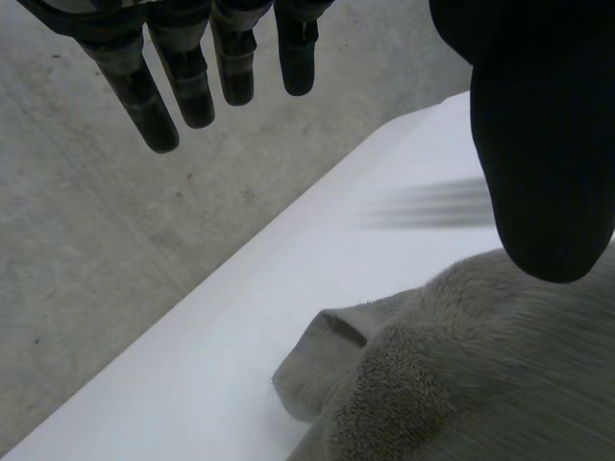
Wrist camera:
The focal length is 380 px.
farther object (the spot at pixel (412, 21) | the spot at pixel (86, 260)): The spot at pixel (412, 21).
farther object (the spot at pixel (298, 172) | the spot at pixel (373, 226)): The spot at pixel (298, 172).
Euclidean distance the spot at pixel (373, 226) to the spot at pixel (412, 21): 81.7 centimeters.
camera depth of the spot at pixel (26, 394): 55.2 centimeters.
